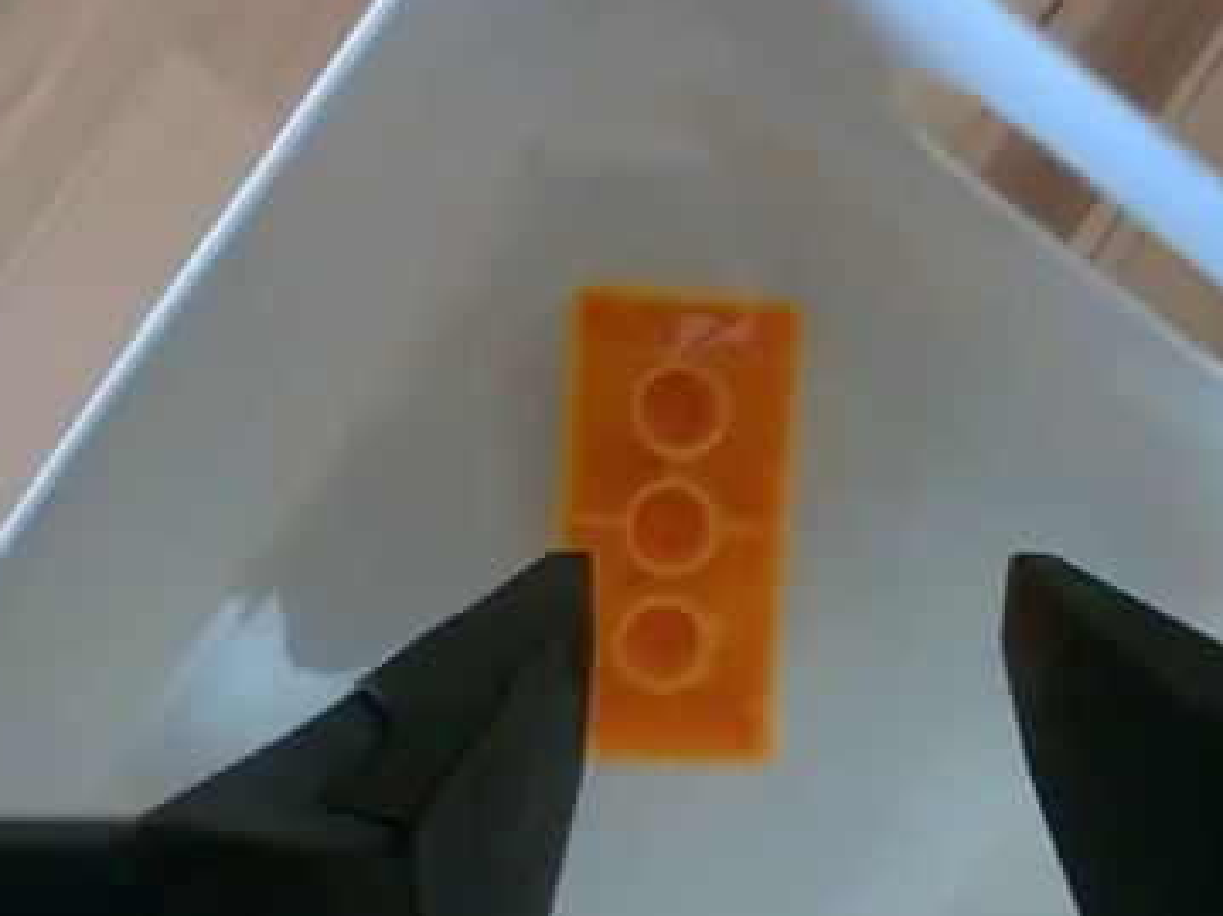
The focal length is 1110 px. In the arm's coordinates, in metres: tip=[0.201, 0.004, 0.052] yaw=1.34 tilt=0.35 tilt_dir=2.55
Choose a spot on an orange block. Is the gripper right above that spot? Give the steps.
Orange block: pixel (683, 389)
Spot straight below the gripper: (755, 553)
Gap right in the image ~ -0.009 m
Gap up in the image ~ 0.022 m
Image right, in the arm's axes = (cos(yaw), sin(yaw)) = (cos(1.34), sin(1.34)) = (0.229, 0.973)
Image up, in the arm's axes = (-sin(yaw), cos(yaw)) = (-0.973, 0.229)
Move = gap right * image right + gap up * image up = -0.009 * (0.229, 0.973) + 0.022 * (-0.973, 0.229) = (-0.023, -0.004) m
Target = tip + move = (0.201, 0.004) + (-0.023, -0.004) = (0.178, 0.000) m
Length of the move = sqrt((-0.023)**2 + (-0.004)**2) = 0.023 m
Lined up (within 0.02 m)? 0.023 >= 0.02, so no
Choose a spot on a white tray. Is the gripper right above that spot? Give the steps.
White tray: pixel (597, 114)
Spot straight below the gripper: (755, 553)
Gap right in the image ~ -0.021 m
Gap up in the image ~ 0.066 m
Image right, in the arm's axes = (cos(yaw), sin(yaw)) = (cos(1.34), sin(1.34)) = (0.229, 0.973)
Image up, in the arm's axes = (-sin(yaw), cos(yaw)) = (-0.973, 0.229)
Move = gap right * image right + gap up * image up = -0.021 * (0.229, 0.973) + 0.066 * (-0.973, 0.229) = (-0.069, -0.005) m
Target = tip + move = (0.201, 0.004) + (-0.069, -0.005) = (0.132, -0.001) m
Length of the move = sqrt((-0.069)**2 + (-0.005)**2) = 0.069 m
Lined up (within 0.02 m)? 0.069 >= 0.02, so no
